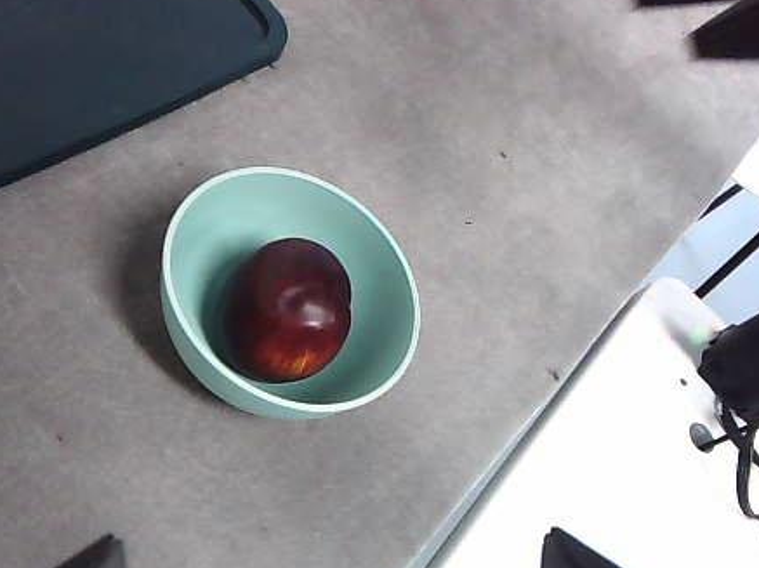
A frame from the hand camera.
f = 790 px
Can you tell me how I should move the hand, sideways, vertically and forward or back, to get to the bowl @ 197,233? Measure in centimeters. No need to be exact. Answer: Left 6cm, up 0cm, forward 25cm
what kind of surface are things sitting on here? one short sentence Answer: they're on a mottled grey surface.
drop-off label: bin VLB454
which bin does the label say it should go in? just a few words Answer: bin VLB454
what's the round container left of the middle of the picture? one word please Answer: bowl
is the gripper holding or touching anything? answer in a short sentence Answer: no, it doesn't look like it's holding or touching anything.
